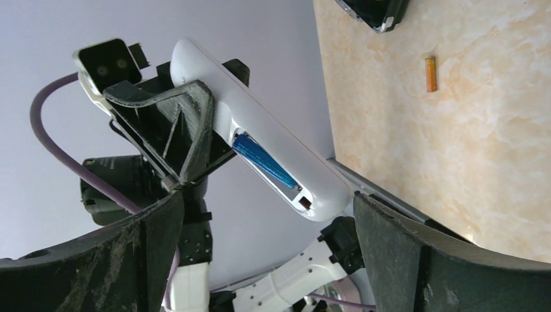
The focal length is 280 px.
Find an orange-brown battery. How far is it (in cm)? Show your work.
Pixel: (429, 61)
Edges: (429, 57), (432, 92)
Size in pixels = sqrt((432 - 429)^2 + (92 - 57)^2) = 35 px
Physical size: about 4.3 cm
Depth = focal length * physical size / size in pixels = 280 * 4.3 / 35 = 34.4 cm
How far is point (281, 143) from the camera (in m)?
0.15
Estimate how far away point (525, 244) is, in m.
0.31
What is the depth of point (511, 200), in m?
0.31
